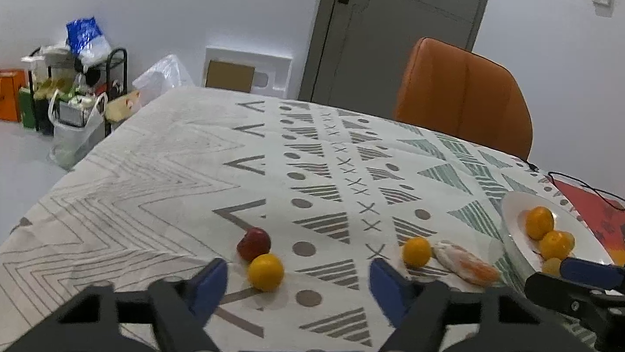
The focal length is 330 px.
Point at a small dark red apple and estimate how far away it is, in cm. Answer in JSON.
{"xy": [256, 243], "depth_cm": 22.1}
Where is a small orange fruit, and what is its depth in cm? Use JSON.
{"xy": [540, 219], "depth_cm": 30.3}
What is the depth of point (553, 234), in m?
0.28
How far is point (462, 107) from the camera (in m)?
0.79
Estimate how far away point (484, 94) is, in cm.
77.1
